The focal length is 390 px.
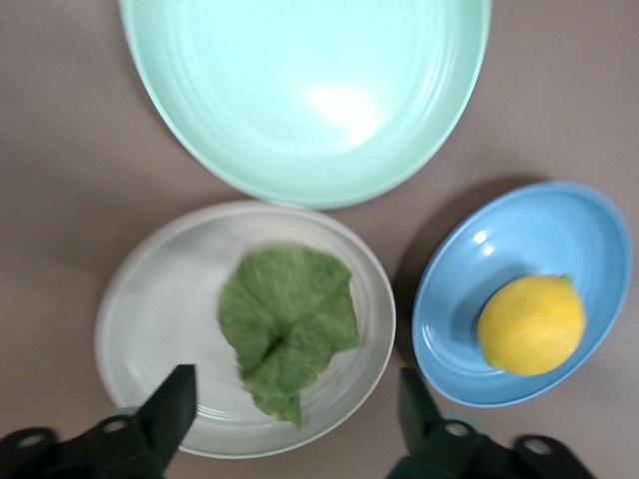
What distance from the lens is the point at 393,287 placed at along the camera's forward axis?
0.997 feet

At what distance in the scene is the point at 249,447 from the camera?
29.6cm

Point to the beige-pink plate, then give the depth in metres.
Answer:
(150, 310), 0.248 metres

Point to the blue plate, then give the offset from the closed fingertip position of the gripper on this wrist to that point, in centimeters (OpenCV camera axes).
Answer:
[519,240], offset (17.1, -6.5, 14.9)

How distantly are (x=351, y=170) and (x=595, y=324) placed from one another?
282 millimetres

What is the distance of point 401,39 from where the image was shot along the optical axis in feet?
0.787

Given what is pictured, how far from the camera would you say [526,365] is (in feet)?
0.960

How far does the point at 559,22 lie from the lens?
0.267 meters

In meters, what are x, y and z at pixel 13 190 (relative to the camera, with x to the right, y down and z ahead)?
(-0.179, -0.031, 0.222)

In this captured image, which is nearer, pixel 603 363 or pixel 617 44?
pixel 617 44

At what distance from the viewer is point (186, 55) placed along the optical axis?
0.684ft

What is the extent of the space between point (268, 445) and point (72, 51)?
0.291m

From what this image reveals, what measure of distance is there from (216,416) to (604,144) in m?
0.374

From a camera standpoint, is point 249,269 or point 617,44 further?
point 617,44

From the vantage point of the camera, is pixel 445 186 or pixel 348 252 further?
pixel 445 186

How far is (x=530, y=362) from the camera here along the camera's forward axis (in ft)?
0.955

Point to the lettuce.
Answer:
[288,324]

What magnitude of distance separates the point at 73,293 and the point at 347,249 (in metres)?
0.181

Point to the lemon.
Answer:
(530, 324)

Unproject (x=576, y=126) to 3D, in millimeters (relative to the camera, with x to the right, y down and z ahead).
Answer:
(197, -91, 297)

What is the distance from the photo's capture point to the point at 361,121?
0.816ft
